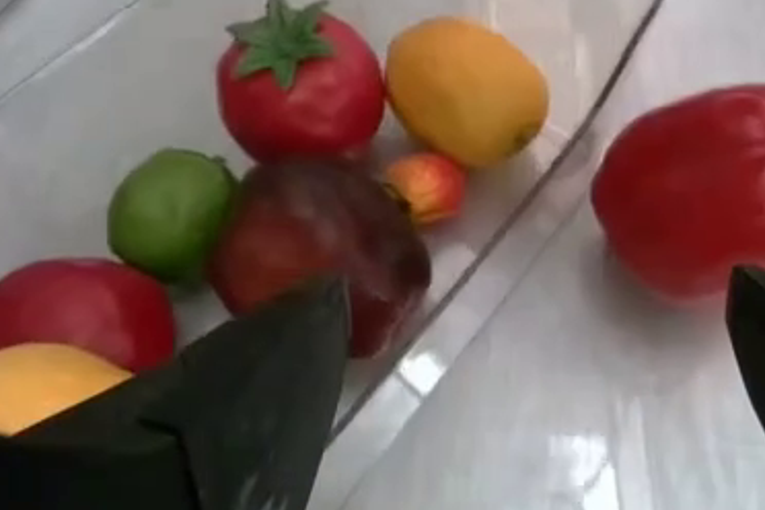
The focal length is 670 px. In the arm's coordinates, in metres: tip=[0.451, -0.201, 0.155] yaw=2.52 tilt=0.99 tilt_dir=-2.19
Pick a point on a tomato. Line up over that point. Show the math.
Tomato: at (301, 83)
Going straight down, the gripper lands at: (506, 493)
Gap right in the image ≈ -0.075 m
Gap up in the image ≈ 0.126 m
Image right, in the arm's axes = (cos(yaw), sin(yaw)) = (cos(2.52), sin(2.52)) = (-0.813, 0.582)
Image up, in the arm's axes = (-sin(yaw), cos(yaw)) = (-0.582, -0.813)
Move = gap right × image right + gap up × image up = -0.075 × (-0.813, 0.582) + 0.126 × (-0.582, -0.813) = (-0.012, -0.146) m
New position = tip + move = (0.451, -0.201) + (-0.012, -0.146) = (0.439, -0.347) m
Distance to move = √((-0.012)² + (-0.146)²) = 0.146 m
Already lined up (within 0.02 m)? 0.146 ≥ 0.02, so no
